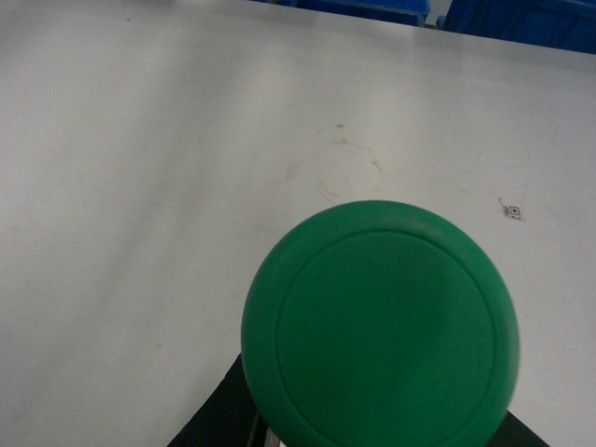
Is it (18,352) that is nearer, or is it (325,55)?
(18,352)

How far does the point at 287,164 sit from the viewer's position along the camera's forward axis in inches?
12.24

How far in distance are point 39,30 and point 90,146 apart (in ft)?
0.60

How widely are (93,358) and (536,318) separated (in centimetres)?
29.1

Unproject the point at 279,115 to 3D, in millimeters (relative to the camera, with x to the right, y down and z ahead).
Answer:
(-23, -105, 340)

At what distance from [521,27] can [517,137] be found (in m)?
0.42

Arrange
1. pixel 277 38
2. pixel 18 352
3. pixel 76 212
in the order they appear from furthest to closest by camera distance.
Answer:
pixel 277 38, pixel 76 212, pixel 18 352

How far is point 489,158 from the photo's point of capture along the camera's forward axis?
0.33 meters

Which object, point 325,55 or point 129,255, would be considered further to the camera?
point 325,55

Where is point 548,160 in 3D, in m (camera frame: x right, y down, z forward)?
(0.219, -0.063, 0.331)

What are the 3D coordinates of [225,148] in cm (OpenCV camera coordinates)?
(-6.7, -7.0, 31.6)

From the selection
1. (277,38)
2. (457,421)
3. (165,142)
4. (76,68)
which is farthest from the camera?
(277,38)

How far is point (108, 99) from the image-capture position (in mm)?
337

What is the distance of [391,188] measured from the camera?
0.30 metres

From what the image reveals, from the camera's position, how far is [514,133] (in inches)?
13.59

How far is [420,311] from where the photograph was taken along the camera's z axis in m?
0.06

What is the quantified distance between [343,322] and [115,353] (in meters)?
0.21

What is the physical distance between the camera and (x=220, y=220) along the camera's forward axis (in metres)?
0.28

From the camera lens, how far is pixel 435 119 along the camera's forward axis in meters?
0.35

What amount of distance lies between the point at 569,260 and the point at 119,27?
47.7 cm

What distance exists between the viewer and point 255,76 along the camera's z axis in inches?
14.35

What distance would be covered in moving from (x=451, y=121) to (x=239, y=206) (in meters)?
0.21
